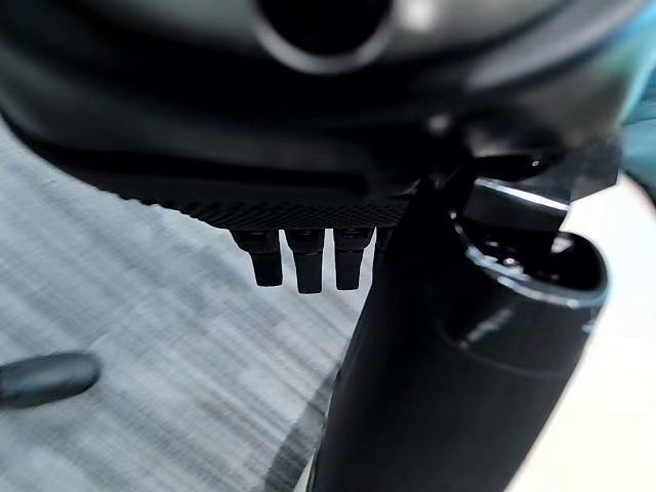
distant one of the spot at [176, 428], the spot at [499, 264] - the spot at [176, 428]
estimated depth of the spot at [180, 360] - 23 inches
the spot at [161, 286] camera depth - 24 inches
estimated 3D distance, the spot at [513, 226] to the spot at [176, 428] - 27 inches
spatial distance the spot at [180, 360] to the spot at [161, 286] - 6 inches
